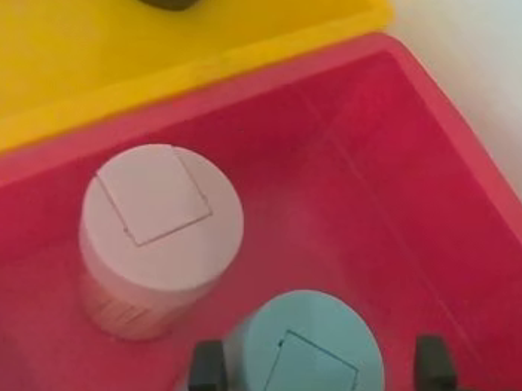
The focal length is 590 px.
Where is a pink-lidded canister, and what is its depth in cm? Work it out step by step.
Location: (164, 219)
Edges: (81, 242), (240, 242)
Span in pixels = 240 - 81 = 159 px
True span ≈ 4.8 cm
Depth = focal length × true span / span in pixels = 590 × 4.8 / 159 = 17.8 cm
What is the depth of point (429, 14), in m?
0.31
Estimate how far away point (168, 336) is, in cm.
24.9
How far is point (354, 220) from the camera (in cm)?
30.3
